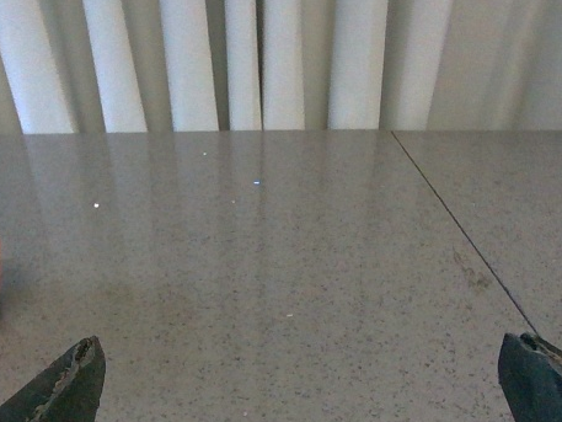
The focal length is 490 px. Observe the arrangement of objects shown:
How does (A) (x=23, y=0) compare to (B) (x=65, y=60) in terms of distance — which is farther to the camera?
(B) (x=65, y=60)

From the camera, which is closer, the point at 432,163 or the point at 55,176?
the point at 55,176

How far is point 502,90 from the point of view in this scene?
75.2 cm

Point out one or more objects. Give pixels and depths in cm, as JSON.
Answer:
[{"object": "table", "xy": [284, 306], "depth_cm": 36.8}]

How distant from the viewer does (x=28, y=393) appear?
75mm

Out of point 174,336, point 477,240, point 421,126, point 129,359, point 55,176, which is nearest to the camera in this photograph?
point 129,359

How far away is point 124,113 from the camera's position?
0.712 m

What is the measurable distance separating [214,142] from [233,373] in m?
0.431

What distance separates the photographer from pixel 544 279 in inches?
16.06

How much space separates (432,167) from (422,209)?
0.123 meters

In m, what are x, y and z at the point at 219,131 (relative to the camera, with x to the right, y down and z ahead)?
(-0.092, -0.117, 0.725)

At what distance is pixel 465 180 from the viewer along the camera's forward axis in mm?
587

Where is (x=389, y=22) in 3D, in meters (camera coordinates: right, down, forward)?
(0.147, -0.258, 0.696)

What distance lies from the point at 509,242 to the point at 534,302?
0.288ft

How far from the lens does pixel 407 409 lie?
0.285 m

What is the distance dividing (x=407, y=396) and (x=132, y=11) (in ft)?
1.967

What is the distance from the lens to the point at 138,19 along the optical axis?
66.9 cm

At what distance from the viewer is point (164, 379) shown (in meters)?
0.298
